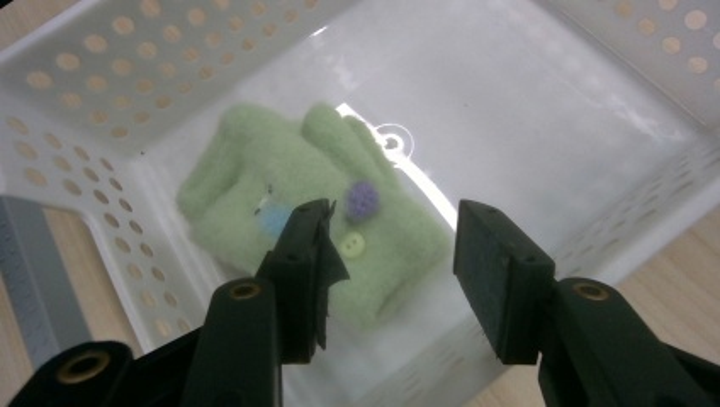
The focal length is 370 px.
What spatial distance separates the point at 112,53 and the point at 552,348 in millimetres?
214

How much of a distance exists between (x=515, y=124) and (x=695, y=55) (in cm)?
8.4

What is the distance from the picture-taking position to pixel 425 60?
22.2cm

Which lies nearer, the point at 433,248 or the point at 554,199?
the point at 433,248

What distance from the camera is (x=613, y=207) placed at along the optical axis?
0.18m

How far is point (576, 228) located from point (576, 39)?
0.370 feet

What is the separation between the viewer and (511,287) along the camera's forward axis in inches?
2.86

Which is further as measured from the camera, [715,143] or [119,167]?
[119,167]

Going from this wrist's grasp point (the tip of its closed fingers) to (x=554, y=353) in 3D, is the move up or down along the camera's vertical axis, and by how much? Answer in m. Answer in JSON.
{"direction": "down", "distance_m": 0.022}

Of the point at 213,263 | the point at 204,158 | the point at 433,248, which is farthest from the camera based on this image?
the point at 213,263

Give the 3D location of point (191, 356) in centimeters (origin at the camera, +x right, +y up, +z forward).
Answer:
(-3.0, -2.8, 6.6)

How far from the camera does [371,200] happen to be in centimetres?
15.2

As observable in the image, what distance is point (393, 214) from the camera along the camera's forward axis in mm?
155

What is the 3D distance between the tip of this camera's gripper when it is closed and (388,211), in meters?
0.04

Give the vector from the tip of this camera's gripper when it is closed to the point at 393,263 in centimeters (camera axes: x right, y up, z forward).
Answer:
(0.5, -1.8, 3.8)

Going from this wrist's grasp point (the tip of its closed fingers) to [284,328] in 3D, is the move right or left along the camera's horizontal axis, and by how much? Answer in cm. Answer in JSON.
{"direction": "left", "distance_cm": 2.4}

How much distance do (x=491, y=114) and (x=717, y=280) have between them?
129 mm

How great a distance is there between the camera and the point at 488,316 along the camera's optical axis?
8.2 cm

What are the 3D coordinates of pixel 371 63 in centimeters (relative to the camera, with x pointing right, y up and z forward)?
(0.7, 8.6, 22.7)

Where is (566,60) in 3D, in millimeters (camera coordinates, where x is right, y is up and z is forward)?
(118, 82, 209)

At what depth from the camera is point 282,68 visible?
0.772ft

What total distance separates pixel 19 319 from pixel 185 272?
3.37 inches

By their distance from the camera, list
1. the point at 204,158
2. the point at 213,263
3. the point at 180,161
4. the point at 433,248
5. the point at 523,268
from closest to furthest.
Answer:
1. the point at 523,268
2. the point at 433,248
3. the point at 204,158
4. the point at 213,263
5. the point at 180,161

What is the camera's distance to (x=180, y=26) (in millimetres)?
187

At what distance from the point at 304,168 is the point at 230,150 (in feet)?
0.13

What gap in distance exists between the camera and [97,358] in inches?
2.27

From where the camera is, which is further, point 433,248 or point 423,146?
point 423,146
